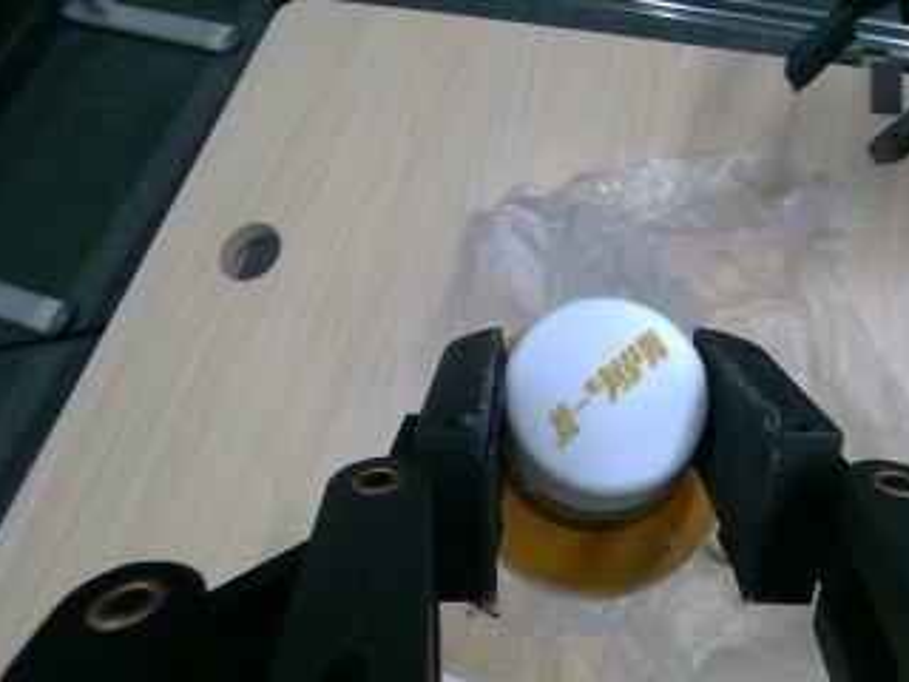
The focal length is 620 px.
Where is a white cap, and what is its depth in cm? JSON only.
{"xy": [606, 407], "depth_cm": 9.2}
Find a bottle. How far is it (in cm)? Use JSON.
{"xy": [609, 518], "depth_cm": 9.6}
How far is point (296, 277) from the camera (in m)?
0.457
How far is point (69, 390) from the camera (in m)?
1.248
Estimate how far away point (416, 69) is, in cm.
51.1
